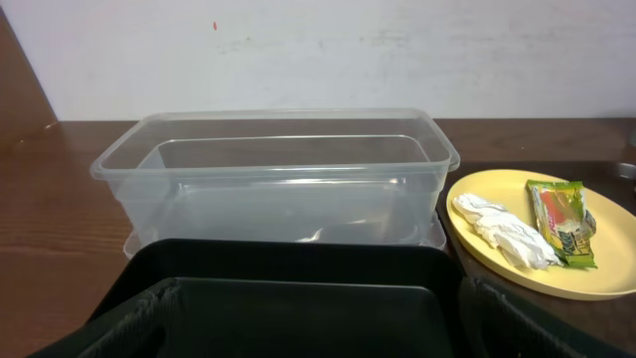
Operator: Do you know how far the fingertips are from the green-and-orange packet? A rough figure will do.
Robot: 0.36 m
